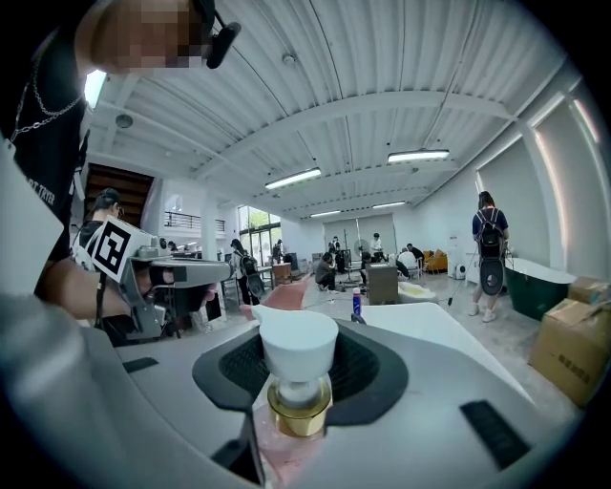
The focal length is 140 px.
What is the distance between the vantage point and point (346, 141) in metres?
2.100

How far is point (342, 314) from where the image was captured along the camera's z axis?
2284 millimetres

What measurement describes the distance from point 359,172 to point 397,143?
1.118 meters

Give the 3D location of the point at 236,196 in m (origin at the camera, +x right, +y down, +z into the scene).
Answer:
(-1.713, -1.300, 3.324)

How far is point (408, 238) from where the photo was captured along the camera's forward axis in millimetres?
4762

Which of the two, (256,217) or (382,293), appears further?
(256,217)

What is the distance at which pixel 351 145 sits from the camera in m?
2.197

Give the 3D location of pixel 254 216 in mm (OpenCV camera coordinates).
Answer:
(-2102, -1326, 5822)

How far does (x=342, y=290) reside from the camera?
11.798 ft

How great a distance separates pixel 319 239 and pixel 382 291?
354.6cm

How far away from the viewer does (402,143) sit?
202.0cm

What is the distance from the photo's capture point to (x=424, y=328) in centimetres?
76.0

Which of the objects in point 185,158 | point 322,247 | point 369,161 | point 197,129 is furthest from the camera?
point 322,247

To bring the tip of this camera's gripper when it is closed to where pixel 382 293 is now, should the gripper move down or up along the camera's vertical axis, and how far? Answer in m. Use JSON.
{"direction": "down", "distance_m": 0.701}

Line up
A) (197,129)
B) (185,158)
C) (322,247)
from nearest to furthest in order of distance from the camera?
(197,129) < (185,158) < (322,247)

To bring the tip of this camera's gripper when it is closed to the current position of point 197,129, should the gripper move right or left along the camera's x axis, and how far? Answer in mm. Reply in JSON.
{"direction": "left", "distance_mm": 1450}

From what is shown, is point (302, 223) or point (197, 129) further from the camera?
point (302, 223)

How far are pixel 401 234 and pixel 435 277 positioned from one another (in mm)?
2077

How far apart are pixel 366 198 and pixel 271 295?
482.8cm

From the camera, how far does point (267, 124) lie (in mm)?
1621

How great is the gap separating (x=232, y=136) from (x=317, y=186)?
2261 mm

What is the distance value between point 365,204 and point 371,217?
67.6 centimetres

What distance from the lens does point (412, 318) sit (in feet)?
2.870

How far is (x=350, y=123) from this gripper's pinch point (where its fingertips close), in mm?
2560

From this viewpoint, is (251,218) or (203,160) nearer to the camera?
(203,160)

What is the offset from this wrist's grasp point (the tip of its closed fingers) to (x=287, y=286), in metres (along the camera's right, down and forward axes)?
(-0.140, 0.292, 1.159)

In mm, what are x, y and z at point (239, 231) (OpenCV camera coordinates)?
(-2891, -717, 6058)
